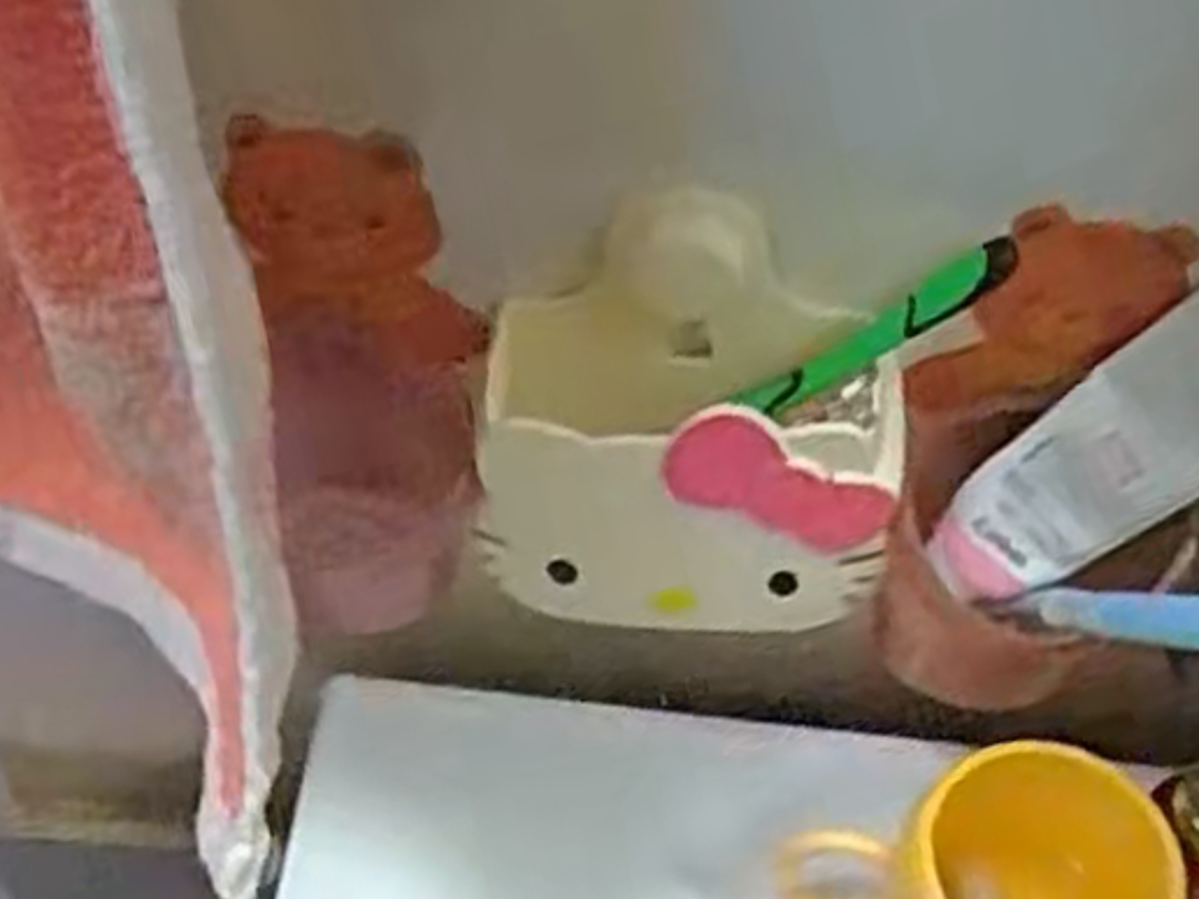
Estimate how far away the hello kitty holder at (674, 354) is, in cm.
52.2
